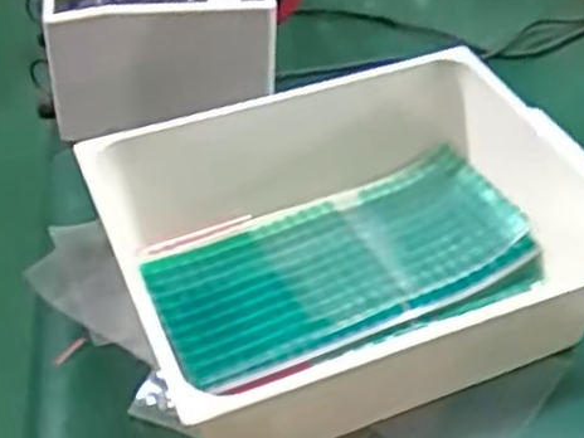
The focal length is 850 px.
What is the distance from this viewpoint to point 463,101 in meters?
0.766

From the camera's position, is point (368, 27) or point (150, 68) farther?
point (368, 27)

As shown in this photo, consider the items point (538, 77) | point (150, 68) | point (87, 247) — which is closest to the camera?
point (87, 247)

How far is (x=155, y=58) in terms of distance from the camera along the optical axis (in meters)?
0.815

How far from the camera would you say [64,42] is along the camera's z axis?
785 mm

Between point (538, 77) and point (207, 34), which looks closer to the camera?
point (207, 34)

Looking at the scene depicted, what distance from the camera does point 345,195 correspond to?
2.564 ft

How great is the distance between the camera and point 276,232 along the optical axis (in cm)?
74.1

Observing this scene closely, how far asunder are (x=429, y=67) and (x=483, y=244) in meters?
0.168

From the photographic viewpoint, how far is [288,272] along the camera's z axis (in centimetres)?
71.4

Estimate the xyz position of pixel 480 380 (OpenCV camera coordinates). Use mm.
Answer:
(144, 124, 645)

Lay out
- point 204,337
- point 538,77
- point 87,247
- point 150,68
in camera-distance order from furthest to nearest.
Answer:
point 538,77
point 150,68
point 87,247
point 204,337

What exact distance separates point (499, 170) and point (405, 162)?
97 mm

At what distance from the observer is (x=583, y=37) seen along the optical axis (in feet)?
3.340

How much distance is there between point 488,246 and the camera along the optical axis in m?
0.718

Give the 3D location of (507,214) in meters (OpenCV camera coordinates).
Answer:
(0.186, -0.004, 0.730)

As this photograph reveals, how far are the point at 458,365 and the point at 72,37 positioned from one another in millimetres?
448

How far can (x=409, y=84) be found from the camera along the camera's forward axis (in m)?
0.776

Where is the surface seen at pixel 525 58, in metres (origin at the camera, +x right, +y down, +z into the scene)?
(0.267, -0.184, 0.976)

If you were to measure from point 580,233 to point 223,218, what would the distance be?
0.307 metres

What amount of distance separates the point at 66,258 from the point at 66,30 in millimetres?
206

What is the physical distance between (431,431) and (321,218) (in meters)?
0.221
